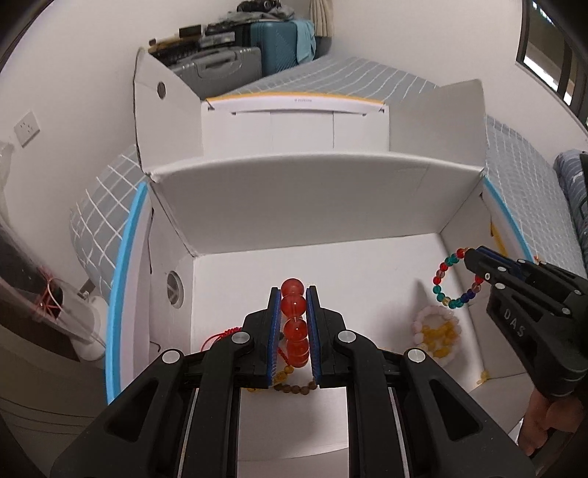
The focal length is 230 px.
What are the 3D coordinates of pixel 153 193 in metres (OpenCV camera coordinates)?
(-0.106, -0.036, 0.146)

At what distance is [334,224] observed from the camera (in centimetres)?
22.5

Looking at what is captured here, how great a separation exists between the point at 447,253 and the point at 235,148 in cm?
35.8

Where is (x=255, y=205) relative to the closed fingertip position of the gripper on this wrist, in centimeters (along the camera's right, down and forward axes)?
(-3.0, -6.5, 5.5)

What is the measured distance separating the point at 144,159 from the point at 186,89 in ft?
0.547

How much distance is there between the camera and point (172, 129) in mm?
191

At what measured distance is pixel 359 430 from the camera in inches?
1.48

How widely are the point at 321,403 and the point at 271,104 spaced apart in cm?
40.7

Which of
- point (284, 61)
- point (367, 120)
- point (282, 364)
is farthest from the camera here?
point (284, 61)

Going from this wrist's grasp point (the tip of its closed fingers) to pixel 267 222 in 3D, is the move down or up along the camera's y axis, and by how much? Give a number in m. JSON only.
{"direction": "up", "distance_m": 0.052}

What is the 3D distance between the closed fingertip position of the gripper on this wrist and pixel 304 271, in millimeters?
103

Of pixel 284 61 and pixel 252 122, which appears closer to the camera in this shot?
pixel 252 122

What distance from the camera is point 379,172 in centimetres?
17.2

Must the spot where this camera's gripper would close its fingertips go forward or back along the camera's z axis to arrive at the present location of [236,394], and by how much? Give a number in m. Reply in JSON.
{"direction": "back", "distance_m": 0.078}

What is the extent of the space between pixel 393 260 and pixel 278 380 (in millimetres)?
180

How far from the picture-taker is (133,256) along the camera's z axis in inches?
4.43

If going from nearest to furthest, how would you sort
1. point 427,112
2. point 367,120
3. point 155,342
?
1. point 155,342
2. point 427,112
3. point 367,120

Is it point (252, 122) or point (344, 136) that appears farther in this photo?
point (344, 136)

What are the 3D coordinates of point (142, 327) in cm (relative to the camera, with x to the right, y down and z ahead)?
(-9.1, 5.2, 10.8)

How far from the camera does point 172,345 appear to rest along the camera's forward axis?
146 millimetres

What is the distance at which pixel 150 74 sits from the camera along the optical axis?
0.418 feet

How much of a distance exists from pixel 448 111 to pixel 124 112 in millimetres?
929

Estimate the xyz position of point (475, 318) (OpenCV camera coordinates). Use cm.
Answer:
(22.4, 9.5, 19.7)

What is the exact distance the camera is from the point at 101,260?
0.232 metres

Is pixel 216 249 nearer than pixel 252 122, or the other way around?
pixel 216 249

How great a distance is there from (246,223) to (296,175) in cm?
6.8

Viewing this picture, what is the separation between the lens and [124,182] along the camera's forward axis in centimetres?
29.9
